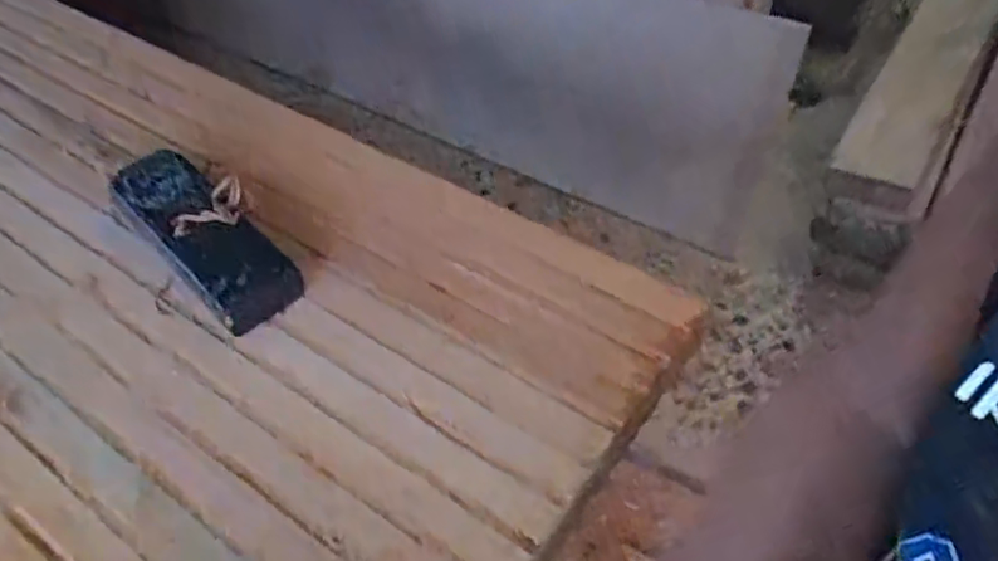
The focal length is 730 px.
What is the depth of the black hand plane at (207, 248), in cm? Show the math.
Edge pixels: (138, 158), (277, 313)
True span: about 15.5 cm
Span in the image = sqrt((277 - 138)^2 + (313 - 158)^2) = 208 px
Depth = focal length * true span / span in the image = 730 * 15.5 / 208 = 54.4 cm
